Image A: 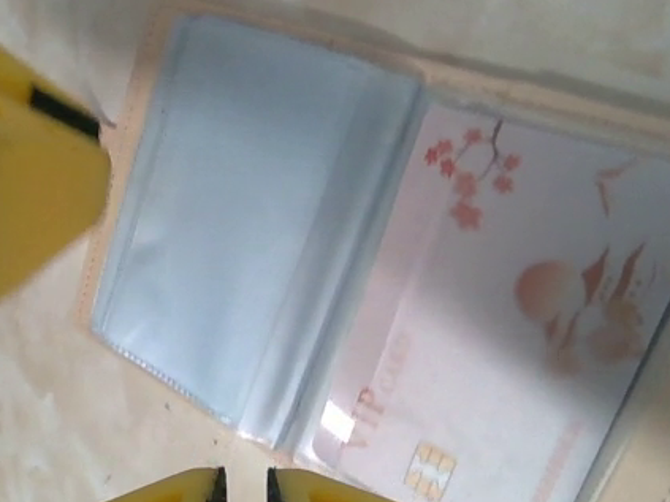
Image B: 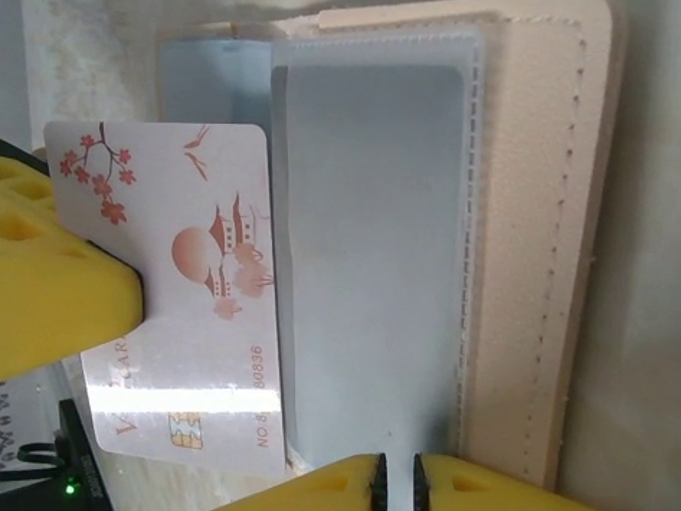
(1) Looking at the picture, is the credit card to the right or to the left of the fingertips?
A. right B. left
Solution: B.
